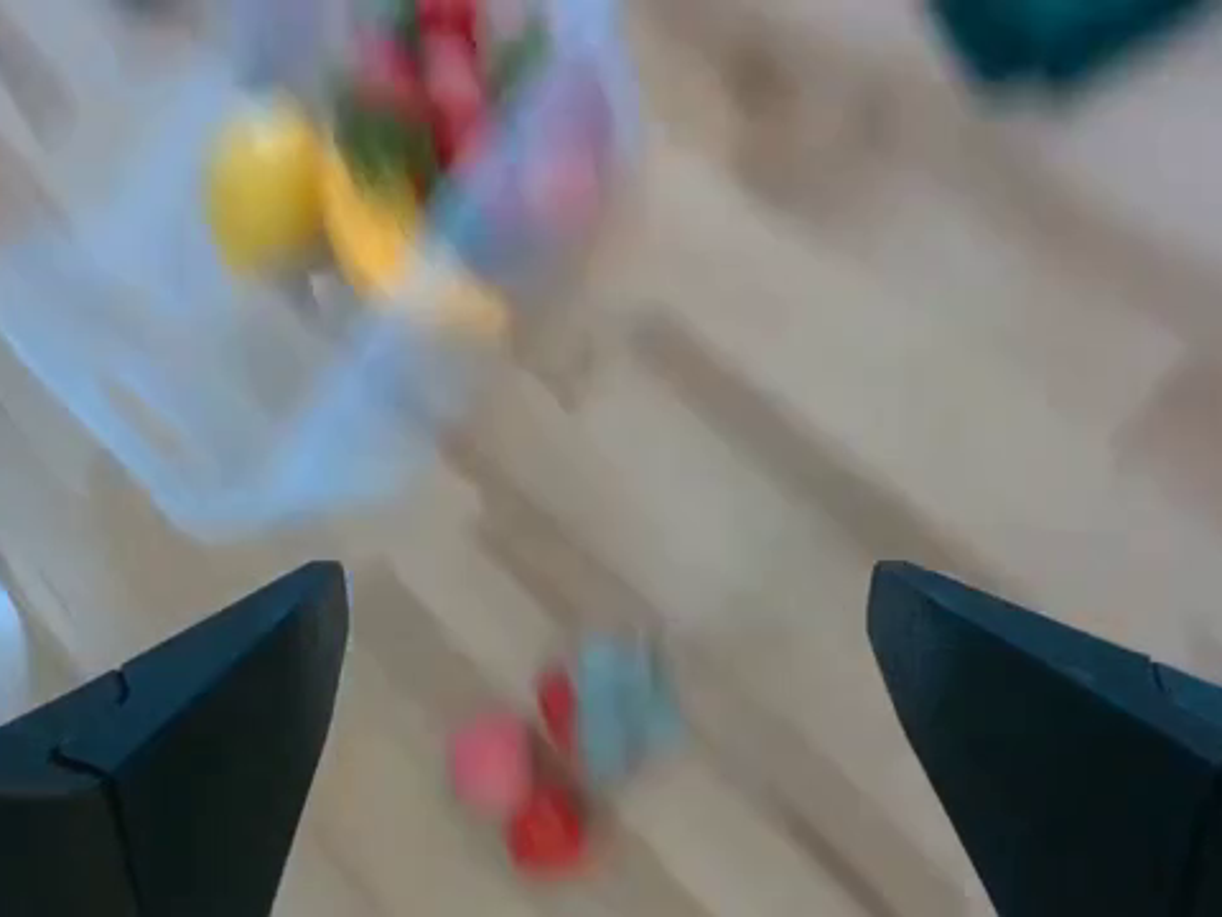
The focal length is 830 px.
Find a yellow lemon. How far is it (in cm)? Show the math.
Location: (266, 154)
Endpoints: (264, 105), (264, 268)
Size in pixels = 268 − 105 = 163 px
Real size ≈ 5.6 cm
Depth = focal length × real size / size in pixels = 830 × 5.6 / 163 = 28.5 cm
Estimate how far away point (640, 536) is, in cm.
26.8
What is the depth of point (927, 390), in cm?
24.2
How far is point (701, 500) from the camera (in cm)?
26.2
